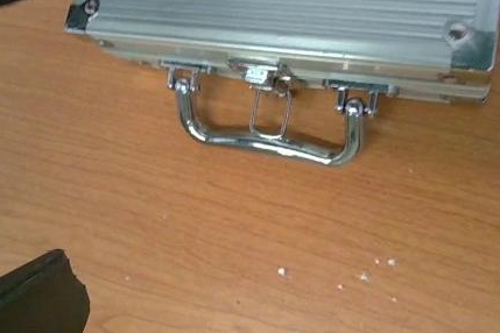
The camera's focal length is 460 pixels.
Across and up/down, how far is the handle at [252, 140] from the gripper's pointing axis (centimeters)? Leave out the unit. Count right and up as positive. (-2.2, -4.5)
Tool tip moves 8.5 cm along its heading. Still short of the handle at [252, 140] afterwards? Yes
